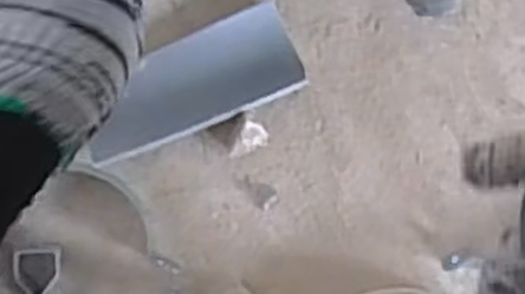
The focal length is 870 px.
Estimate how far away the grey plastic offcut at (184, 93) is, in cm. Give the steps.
Endpoints: (89, 145), (299, 57)
Actual size ~ 13.4 cm
Size in pixels = sqrt((299 - 89)**2 + (145 - 57)**2) = 228 px
Distance = focal length * actual size / size in pixels = 870 * 13.4 / 228 = 51.1 cm
